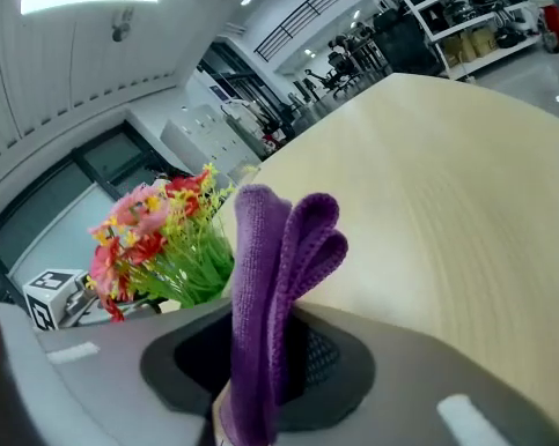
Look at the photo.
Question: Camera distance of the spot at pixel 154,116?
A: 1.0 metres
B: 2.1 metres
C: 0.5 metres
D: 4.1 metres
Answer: B

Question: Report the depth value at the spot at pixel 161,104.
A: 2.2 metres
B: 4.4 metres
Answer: A

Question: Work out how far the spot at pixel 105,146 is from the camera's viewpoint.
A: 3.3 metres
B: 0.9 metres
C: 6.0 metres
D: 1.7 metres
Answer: D

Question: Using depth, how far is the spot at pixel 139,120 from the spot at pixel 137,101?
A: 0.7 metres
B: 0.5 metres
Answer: B

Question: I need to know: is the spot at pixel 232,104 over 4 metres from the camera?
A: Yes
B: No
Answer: B

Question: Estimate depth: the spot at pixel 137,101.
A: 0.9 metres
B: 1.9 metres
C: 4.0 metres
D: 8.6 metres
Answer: B

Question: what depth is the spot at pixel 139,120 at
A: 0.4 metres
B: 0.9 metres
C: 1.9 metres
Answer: C

